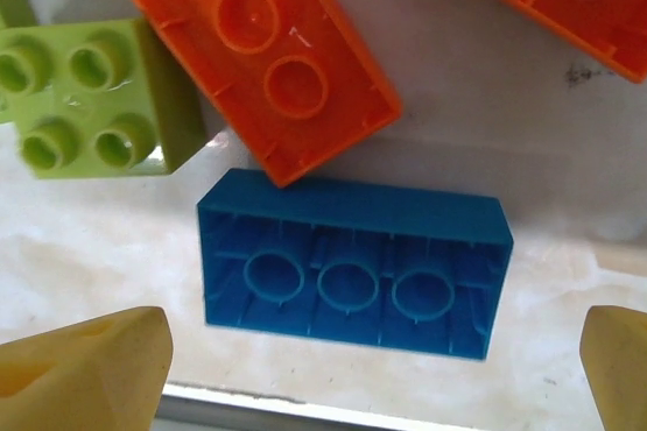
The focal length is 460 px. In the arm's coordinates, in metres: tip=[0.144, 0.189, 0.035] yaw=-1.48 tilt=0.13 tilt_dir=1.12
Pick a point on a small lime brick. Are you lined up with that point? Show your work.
Small lime brick: at (88, 99)
Where the gripper would land: (379, 308)
Error right in the image ≈ -0.058 m
Error up in the image ≈ 0.044 m
Image right, in the arm's axes = (cos(yaw), sin(yaw)) = (cos(-1.48), sin(-1.48)) = (0.091, -0.996)
Image up, in the arm's axes = (-sin(yaw), cos(yaw)) = (0.996, 0.091)
Move = error right · image right + error up · image up = -0.058 · (0.091, -0.996) + 0.044 · (0.996, 0.091) = (0.039, 0.062) m
New position = tip + move = (0.144, 0.189) + (0.039, 0.062) = (0.183, 0.251) m
Length of the move = √(0.039² + 0.062²) = 0.073 m
Lined up (within 0.02 m)? 0.073 ≥ 0.02, so no
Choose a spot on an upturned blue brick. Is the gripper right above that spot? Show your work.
Upturned blue brick: at (356, 262)
Where the gripper would land: (379, 308)
Error right in the image ≈ -0.005 m
Error up in the image ≈ 0.011 m
Image right, in the arm's axes = (cos(yaw), sin(yaw)) = (cos(-1.48), sin(-1.48)) = (0.091, -0.996)
Image up, in the arm's axes = (-sin(yaw), cos(yaw)) = (0.996, 0.091)
Move = error right · image right + error up · image up = -0.005 · (0.091, -0.996) + 0.011 · (0.996, 0.091) = (0.011, 0.006) m
New position = tip + move = (0.144, 0.189) + (0.011, 0.006) = (0.155, 0.195) m
Length of the move = √(0.011² + 0.006²) = 0.013 m
Lined up (within 0.02 m)? 0.013 < 0.02, so yes
